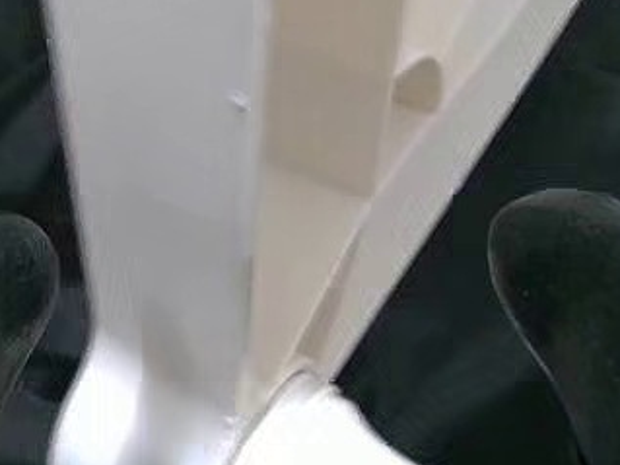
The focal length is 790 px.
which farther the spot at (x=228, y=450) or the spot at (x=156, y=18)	the spot at (x=228, y=450)
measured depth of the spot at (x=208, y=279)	4.8 in
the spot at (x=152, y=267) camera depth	5.1 in
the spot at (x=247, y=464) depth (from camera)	6.0 in
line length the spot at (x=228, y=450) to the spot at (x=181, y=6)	3.4 in
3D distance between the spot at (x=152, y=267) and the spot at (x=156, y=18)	1.8 in
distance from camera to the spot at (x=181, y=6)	3.7 in
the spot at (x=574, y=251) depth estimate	3.5 in
